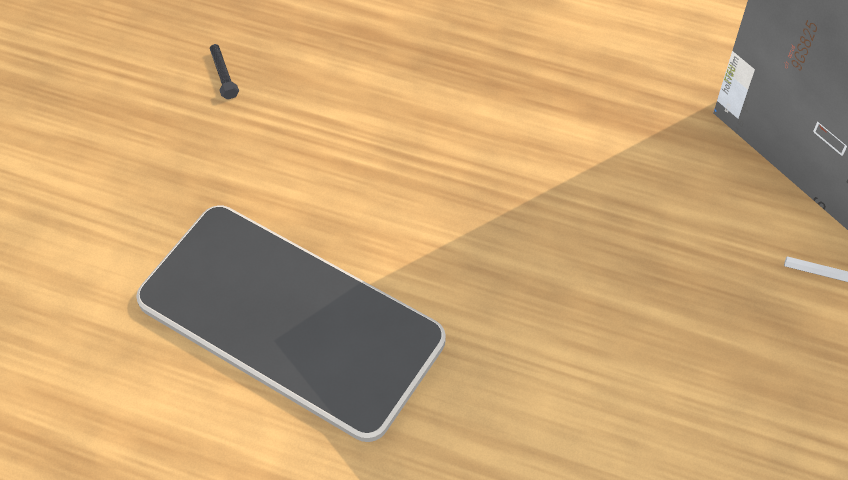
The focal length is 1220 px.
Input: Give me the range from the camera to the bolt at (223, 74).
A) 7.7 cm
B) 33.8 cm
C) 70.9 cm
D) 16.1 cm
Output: C
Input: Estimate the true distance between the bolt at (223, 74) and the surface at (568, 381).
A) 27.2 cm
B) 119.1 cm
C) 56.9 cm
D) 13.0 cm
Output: A
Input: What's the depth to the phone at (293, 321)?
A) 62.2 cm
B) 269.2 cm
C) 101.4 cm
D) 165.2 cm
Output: A
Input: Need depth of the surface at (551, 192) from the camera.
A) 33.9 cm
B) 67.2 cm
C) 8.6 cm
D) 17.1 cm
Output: B
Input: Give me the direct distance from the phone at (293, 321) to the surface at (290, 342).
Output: 1.2 cm
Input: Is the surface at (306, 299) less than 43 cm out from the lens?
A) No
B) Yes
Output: A
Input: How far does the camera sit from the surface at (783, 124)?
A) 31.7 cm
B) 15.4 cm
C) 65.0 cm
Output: C
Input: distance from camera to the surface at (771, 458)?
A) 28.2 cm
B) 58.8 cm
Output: B
